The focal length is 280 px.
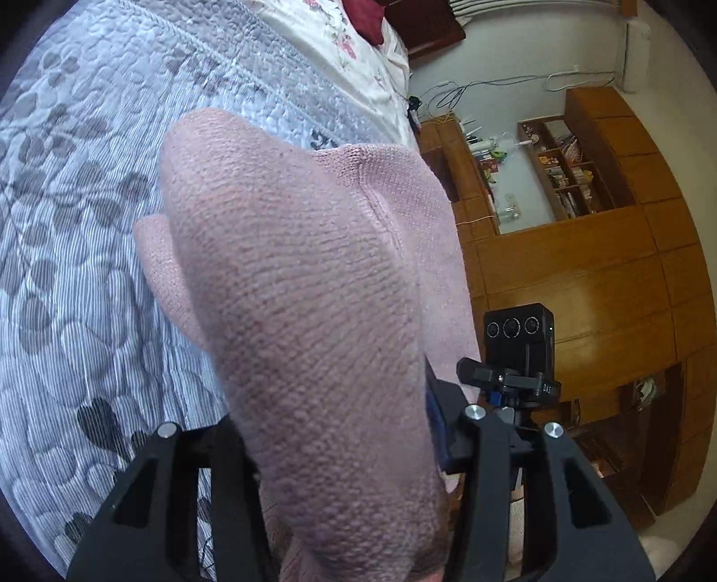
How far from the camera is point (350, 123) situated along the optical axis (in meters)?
0.41

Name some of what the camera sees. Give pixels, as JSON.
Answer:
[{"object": "pink knitted garment", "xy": [313, 291]}, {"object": "grey quilted bedspread", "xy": [80, 223]}, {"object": "floral sheet", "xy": [340, 40]}]

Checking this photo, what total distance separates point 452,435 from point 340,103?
0.50 m

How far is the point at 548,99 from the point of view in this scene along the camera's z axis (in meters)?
1.60

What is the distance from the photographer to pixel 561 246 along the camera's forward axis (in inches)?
55.63

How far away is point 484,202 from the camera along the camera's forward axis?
171.3 centimetres

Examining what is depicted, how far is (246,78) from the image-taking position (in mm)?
209

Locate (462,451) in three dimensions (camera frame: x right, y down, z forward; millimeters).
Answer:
(29, 45, 65)

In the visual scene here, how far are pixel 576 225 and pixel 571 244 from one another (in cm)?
15.5

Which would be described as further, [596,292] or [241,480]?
[596,292]

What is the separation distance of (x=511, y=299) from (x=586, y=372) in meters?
0.71

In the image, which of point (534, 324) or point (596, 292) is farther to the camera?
point (596, 292)

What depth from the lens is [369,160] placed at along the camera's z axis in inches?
4.46

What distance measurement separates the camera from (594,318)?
1.24 meters

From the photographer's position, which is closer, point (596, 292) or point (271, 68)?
point (271, 68)

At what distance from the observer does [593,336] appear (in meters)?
1.23

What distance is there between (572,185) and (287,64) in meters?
2.48

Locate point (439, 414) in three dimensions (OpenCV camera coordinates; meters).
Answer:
(0.025, 0.038, 0.079)
